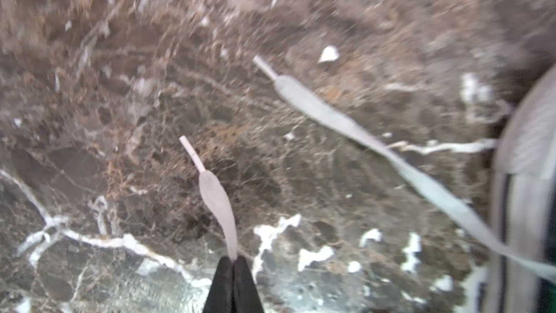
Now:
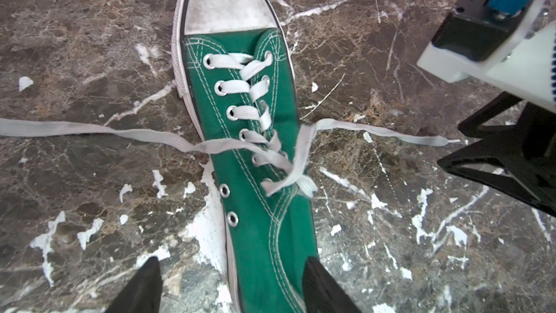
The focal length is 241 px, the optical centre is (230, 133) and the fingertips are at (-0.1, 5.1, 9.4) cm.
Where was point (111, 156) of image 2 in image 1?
[374, 187]
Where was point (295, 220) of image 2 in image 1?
out of view
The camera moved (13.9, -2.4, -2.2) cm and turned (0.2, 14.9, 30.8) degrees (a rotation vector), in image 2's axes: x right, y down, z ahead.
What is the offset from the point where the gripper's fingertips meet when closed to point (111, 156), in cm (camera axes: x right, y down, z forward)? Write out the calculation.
In image 1: (374, 187)
Lens distortion: small
Corrected for the turn = (374, 187) rotated by (-0.2, -14.9, -30.8) degrees = (308, 125)
Shift in x = 308 - 111 = 197 px
Pixels from centre = 308 - 230 = 78 px
Depth = (focal length * move right - pixels from centre * move ahead) / shift = (241 * 13.9 - 78 * (-2.2)) / 197 = (3349.9 - (-171.6)) / 197 = 3521.5 / 197 = 17.9 cm
Right of the camera = (x - centre x) * depth / focal length = (111 - 230) * 17.9 / 241 = -8.8 cm
Down from the camera = (y - centre y) * depth / focal length = (156 - 133) * 17.9 / 241 = 1.7 cm
From the fingertips = (right, down, depth) - fingertips = (-8.8, 1.7, 17.9) - (-0.1, 5.1, 9.4) = (-8.7, -3.4, 8.5) cm
Would the fingertips close on that exact spot? no
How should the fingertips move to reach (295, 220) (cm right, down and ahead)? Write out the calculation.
In image 1: out of view, so can't triangulate
Depth by eye ~ 16.9 cm
Right of the camera ~ 4.6 cm
Down from the camera ~ 5.7 cm
From the fingertips = (right, down, depth) - fingertips = (4.6, 5.7, 16.9) - (-0.1, 5.1, 9.4) = (4.7, 0.6, 7.5) cm
Would the fingertips close on that exact spot? no
